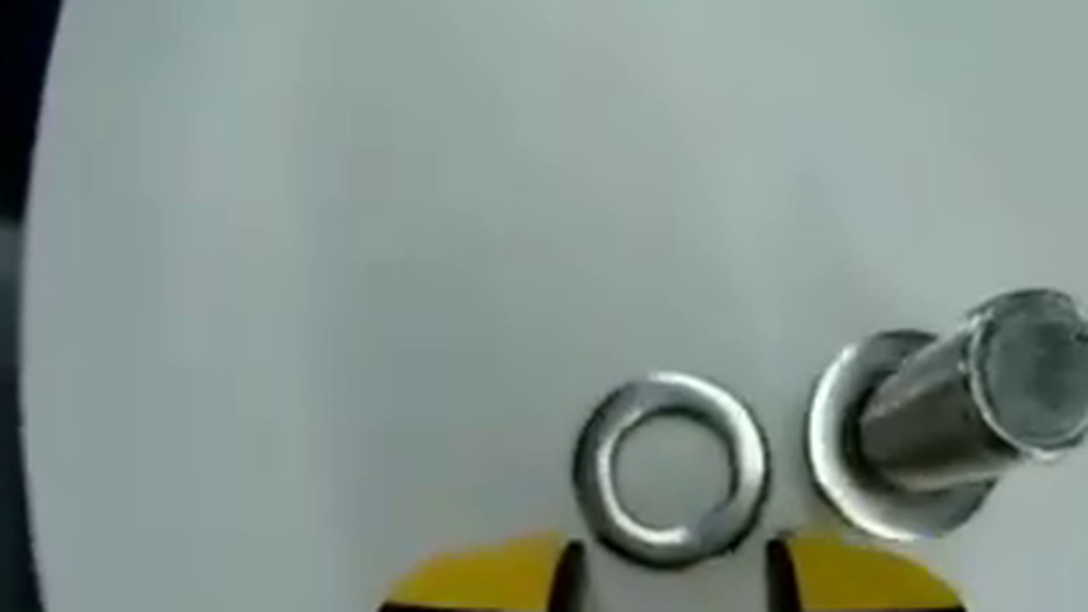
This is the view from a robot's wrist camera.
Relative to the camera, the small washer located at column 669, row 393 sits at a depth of 13.6 cm.
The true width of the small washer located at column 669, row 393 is 3.5 cm.
